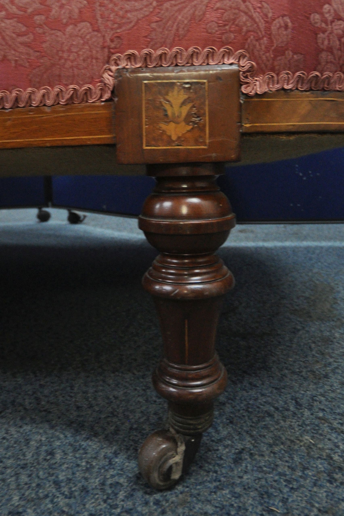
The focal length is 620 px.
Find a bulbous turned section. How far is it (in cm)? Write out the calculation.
Pixel: (186, 215)
Edges: (139, 217), (233, 213)
Size in the image = √((233 - 139)² + (217 - 213)²) = 94 px
Physical size ≈ 6.0 cm
Depth = focal length · physical size / size in the image = 620 · 6.0 / 94 = 39.6 cm
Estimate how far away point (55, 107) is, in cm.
39.4
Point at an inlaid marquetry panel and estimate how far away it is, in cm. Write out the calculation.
Pixel: (175, 114)
Edges: (169, 80), (180, 146)
Size in the image = √((180 - 169)² + (146 - 80)²) = 67 px
Physical size ≈ 4.0 cm
Depth = focal length · physical size / size in the image = 620 · 4.0 / 67 = 37.0 cm
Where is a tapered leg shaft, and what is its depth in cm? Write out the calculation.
Pixel: (188, 290)
Edges: (167, 486), (185, 166)
Size in the image = √((185 - 167)² + (486 - 166)²) = 321 px
Physical size ≈ 20.8 cm
Depth = focal length · physical size / size in the image = 620 · 20.8 / 321 = 40.2 cm
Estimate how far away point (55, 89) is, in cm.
39.2
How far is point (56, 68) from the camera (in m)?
0.390
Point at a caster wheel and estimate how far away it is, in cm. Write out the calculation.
Pixel: (166, 458)
Edges: (144, 479), (201, 434)
Size in the image = √((201 - 144)² + (479 - 434)²) = 73 px
Physical size ≈ 4.9 cm
Depth = focal length · physical size / size in the image = 620 · 4.9 / 73 = 41.6 cm
